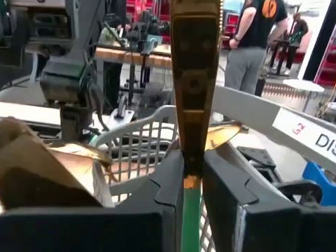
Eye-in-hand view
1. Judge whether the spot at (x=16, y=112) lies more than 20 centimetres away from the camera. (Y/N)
Y
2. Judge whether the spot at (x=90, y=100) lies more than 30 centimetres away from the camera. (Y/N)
Y
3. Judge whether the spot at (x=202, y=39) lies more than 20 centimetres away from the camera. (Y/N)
N
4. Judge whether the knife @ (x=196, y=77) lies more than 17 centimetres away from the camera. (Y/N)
N
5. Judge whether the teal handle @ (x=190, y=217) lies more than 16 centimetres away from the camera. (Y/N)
N
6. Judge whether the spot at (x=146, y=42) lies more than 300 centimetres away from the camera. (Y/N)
N
